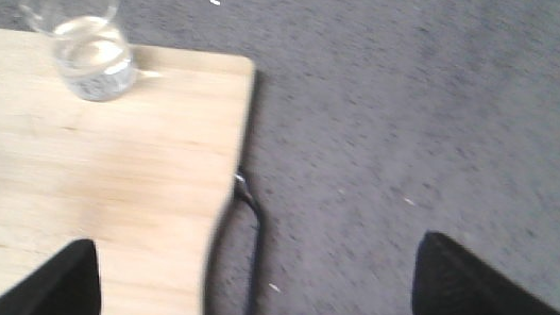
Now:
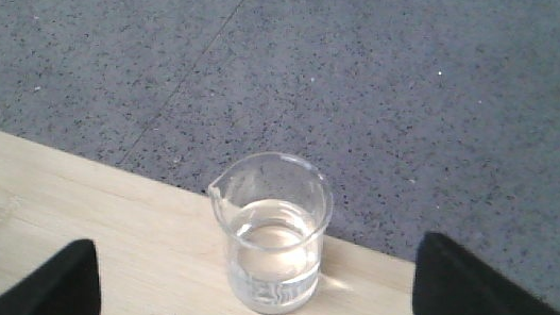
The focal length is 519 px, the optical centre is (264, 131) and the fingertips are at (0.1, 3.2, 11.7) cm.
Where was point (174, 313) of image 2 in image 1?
[26, 112]
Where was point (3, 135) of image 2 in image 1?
out of view
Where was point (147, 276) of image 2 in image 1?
[1, 93]
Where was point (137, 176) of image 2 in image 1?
out of view
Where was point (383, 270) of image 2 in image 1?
[185, 60]
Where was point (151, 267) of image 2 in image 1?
[3, 87]
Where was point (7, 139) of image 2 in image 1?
out of view
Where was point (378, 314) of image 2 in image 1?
[182, 87]
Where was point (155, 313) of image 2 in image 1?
[12, 115]
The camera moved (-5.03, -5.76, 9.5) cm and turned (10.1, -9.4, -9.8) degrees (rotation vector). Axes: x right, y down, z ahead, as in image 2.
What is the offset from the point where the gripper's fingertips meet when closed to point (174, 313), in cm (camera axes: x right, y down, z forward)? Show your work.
Match in image 1: (26, 112)
Lens distortion: small
With the camera's turn undone = (26, 112) rotated by (-10.1, 9.4, 9.8) degrees = (121, 171)
Shift in y = 171 - 313 = -142 px
Pixels from centre = 171 - 131 = 40 px
Depth = (focal length * move down - pixels from centre * move ahead) / shift = (519 * (-5.76) - 40 * 9.5) / (-142) = (-2989.44 - 380) / (-142) = -3369.44 / (-142) = 23.7 cm
Right of the camera = (x - centre x) * depth / focal length = (174 - 264) * 23.7 / 519 = -4.1 cm
Down from the camera = (y - centre y) * depth / focal length = (313 - 131) * 23.7 / 519 = 8.3 cm
From the fingertips = (right, down, depth) - fingertips = (-4.1, 8.3, 23.7) - (0.1, 3.2, 11.7) = (-4.2, 5.1, 12.0) cm
Would closing now pinch that exact spot? no
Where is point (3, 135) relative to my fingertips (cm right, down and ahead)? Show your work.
Match in image 1: out of view, so can't triangulate
Depth ≈ 32.3 cm
Right of the camera ≈ -16.0 cm
Down from the camera ≈ 0.3 cm
From the fingertips = (right, down, depth) - fingertips = (-16.0, 0.3, 32.3) - (0.1, 3.2, 11.7) = (-16.1, -2.9, 20.6) cm
Would closing now pinch that exact spot? no
